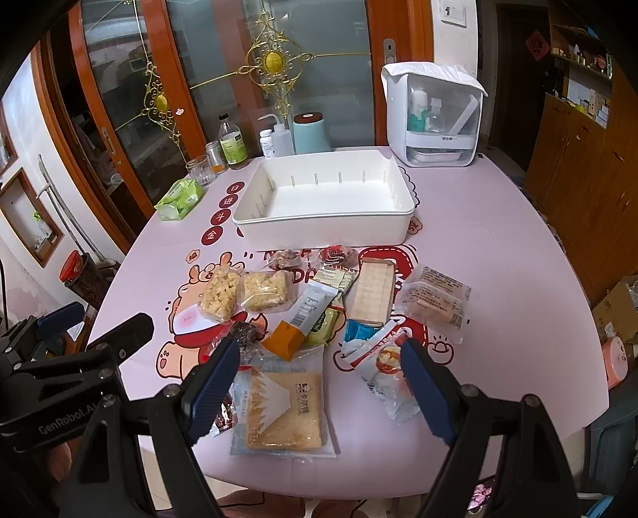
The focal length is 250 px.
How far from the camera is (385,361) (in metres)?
0.264

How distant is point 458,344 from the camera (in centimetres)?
30.5

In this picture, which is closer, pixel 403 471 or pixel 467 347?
pixel 403 471

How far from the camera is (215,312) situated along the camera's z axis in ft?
1.181

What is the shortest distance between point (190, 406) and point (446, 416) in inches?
3.42

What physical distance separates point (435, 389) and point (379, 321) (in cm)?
26.2

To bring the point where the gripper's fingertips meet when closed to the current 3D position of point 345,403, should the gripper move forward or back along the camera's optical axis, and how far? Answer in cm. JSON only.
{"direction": "forward", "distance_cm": 15.2}

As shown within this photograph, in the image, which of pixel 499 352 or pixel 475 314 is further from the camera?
pixel 475 314

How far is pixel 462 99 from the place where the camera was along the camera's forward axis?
435 millimetres

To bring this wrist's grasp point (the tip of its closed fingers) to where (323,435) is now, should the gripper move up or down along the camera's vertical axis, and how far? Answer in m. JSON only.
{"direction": "down", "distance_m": 0.157}

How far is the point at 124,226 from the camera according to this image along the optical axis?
1.075 m

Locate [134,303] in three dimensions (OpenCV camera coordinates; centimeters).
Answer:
(-41.2, 6.5, 42.5)

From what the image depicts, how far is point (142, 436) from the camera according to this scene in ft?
0.823

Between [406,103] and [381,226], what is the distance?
0.355 metres

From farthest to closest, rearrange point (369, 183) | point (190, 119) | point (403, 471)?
point (190, 119) → point (369, 183) → point (403, 471)

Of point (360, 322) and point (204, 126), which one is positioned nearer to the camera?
point (360, 322)

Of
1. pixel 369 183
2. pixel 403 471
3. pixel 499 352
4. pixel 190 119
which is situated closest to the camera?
pixel 403 471

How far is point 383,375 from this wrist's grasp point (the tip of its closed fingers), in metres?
0.173

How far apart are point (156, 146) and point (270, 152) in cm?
54.5

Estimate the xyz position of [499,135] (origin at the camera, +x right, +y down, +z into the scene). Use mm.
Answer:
(2220, -1710, 2018)

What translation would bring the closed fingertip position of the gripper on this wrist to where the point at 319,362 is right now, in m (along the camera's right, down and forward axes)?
(-0.002, 0.083, 0.184)

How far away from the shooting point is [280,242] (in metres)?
0.435

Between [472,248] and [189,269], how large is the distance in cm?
57.9

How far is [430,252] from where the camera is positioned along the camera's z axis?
415 mm

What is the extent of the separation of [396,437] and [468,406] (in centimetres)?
24.2

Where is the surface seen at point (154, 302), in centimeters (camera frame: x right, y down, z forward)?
(-34.4, 5.9, 42.0)

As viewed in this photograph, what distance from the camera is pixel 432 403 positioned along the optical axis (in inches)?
2.99
